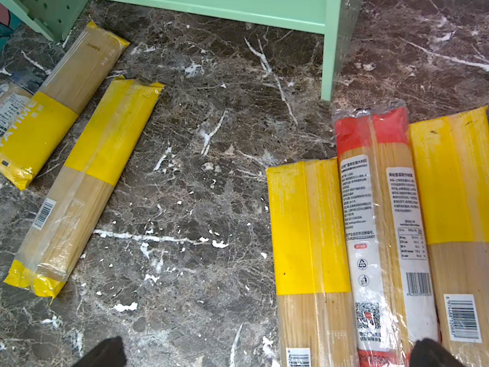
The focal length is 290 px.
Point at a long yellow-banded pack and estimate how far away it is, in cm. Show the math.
Location: (72, 207)
Edges: (60, 171), (109, 196)
Span in pixels = √((109 − 60)² + (196 − 171)²) = 55 px
Actual span ≈ 7.8 cm
Depth = focal length × actual span / span in pixels = 290 × 7.8 / 55 = 41.1 cm
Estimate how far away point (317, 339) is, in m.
0.281
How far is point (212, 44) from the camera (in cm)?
46.1
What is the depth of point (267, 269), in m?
0.343
